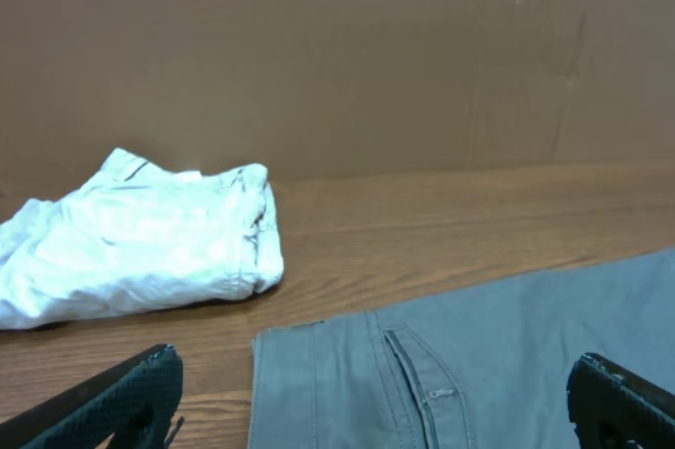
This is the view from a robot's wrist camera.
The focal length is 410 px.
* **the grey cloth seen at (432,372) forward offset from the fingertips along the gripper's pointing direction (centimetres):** 12
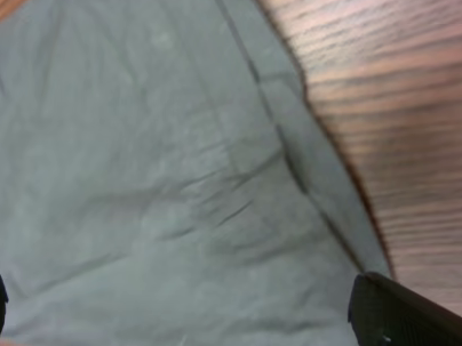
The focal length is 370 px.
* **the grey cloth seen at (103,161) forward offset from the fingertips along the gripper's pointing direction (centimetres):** 18
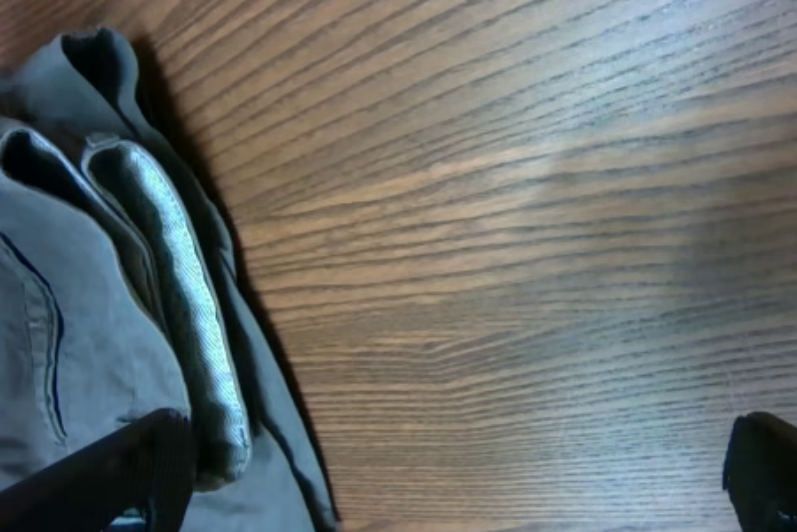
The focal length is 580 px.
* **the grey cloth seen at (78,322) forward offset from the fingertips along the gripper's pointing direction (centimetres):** 18
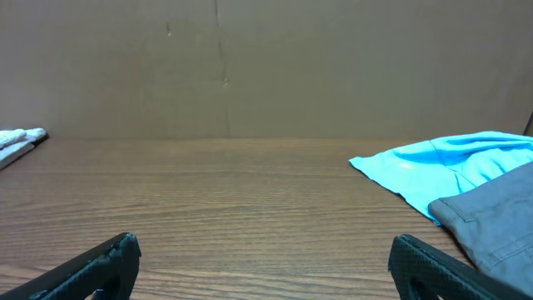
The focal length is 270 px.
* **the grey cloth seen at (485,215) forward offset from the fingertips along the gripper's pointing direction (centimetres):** 19
